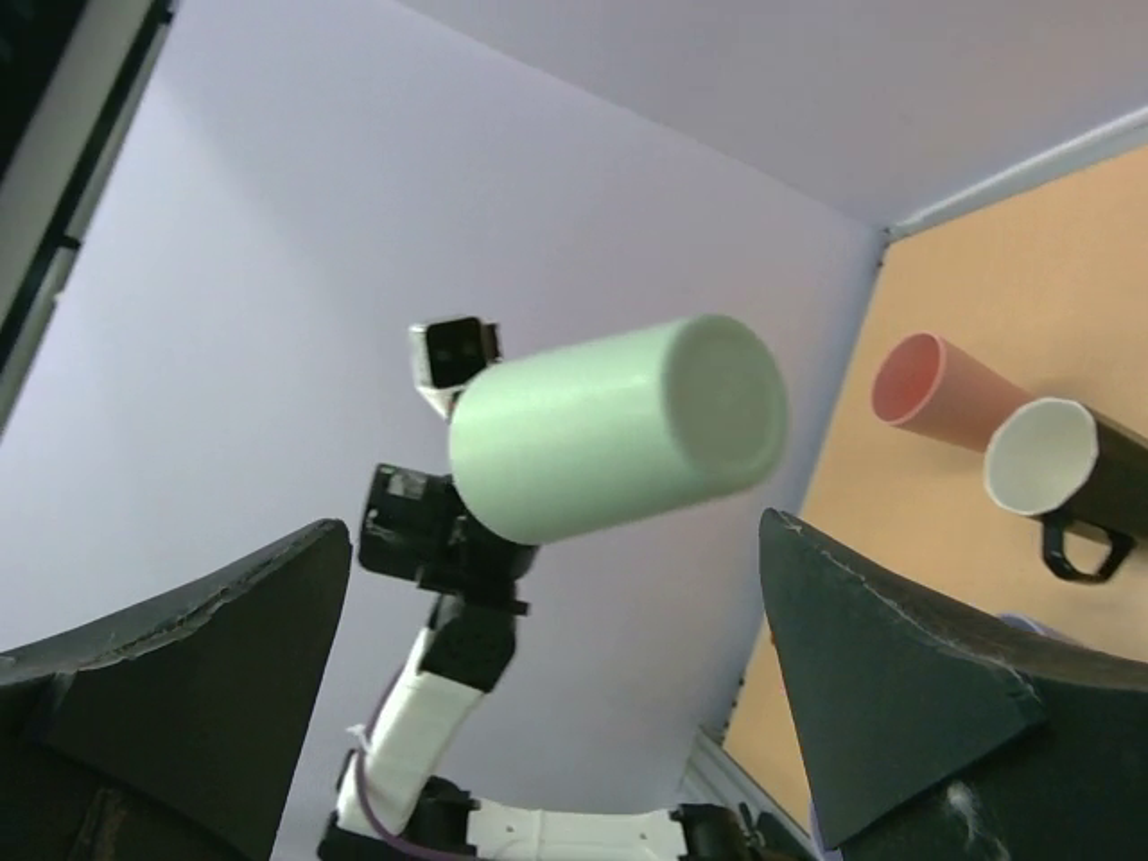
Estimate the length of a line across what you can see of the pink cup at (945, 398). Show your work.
Actual size ~ 7.3 cm
Opposite edges: (922, 434), (971, 359)
Size in the image = sqrt((971 - 922)**2 + (434 - 359)**2) = 90 px
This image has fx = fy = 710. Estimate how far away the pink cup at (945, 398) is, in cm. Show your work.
Distance = focal length * actual size / size in the image = 710 * 7.3 / 90 = 57.6 cm
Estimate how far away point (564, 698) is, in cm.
89.6
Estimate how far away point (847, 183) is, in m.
0.903
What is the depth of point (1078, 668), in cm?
6.4
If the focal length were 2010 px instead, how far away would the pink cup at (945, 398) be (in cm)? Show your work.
Distance = focal length * actual size / size in the image = 2010 * 7.3 / 90 = 163.0 cm
